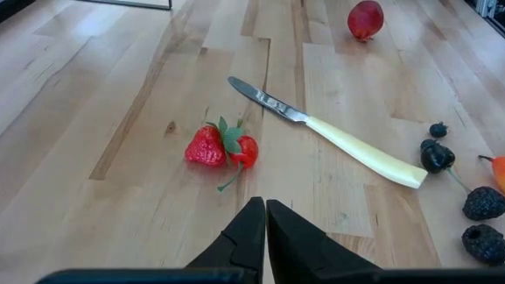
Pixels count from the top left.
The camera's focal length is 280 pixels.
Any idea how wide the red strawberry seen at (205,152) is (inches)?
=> 1.1
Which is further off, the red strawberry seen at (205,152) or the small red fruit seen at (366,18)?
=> small red fruit
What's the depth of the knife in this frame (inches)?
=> 9.1
